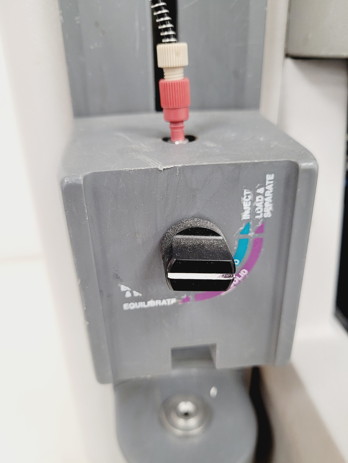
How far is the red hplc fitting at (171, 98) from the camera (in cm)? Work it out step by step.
Endpoints: (173, 42), (178, 142)
Physical size: about 3.3 cm
Size in pixels = sqrt((178 - 173)^2 + (142 - 42)^2) = 100 px
Focal length: about 350 px
Distance from the camera = focal length * physical size / size in pixels = 350 * 3.3 / 100 = 11.6 cm
